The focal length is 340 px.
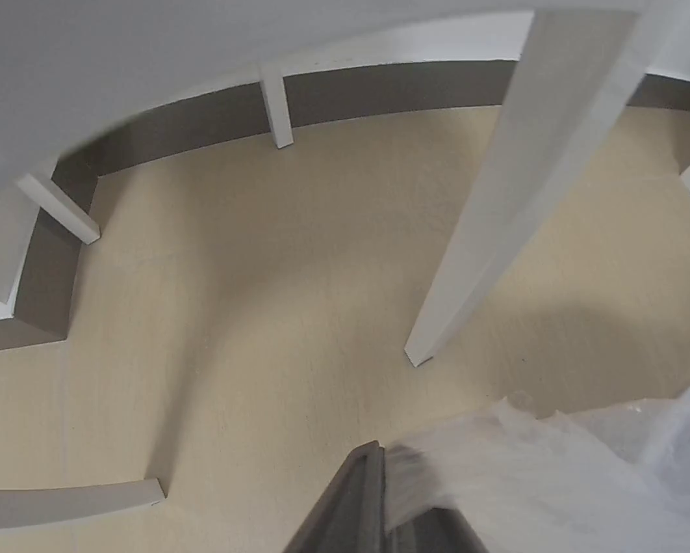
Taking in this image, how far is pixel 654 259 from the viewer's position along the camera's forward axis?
15.15 inches

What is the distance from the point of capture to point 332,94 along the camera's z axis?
0.47 m

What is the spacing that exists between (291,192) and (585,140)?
16.21 inches

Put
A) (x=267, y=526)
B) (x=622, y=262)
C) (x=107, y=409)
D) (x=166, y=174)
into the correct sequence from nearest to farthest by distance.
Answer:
1. (x=267, y=526)
2. (x=107, y=409)
3. (x=622, y=262)
4. (x=166, y=174)

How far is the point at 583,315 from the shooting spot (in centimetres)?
36.0

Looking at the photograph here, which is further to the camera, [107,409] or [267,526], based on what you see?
[107,409]

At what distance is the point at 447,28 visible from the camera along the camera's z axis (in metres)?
0.40

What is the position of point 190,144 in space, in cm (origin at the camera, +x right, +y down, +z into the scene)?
(-24.6, -20.5, 48.9)

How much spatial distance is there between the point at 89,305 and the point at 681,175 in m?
1.03

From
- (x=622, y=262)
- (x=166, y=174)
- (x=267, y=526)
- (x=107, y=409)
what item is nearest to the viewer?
(x=267, y=526)

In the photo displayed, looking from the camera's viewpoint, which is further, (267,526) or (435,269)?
(435,269)

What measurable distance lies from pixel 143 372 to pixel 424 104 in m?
0.57

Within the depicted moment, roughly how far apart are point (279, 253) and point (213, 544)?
336mm

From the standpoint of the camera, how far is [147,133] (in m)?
0.45

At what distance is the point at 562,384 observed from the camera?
0.33m

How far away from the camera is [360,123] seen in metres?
0.51

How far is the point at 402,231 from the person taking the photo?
42.1 centimetres

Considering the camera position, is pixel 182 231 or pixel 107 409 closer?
pixel 107 409

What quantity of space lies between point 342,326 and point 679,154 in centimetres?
78.6

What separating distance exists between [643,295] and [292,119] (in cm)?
58.4

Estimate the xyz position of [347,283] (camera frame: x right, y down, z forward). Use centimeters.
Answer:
(0.2, 0.9, 39.3)

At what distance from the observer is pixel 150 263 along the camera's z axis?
16.45 inches

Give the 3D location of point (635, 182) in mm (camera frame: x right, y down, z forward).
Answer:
(507, -168, 449)
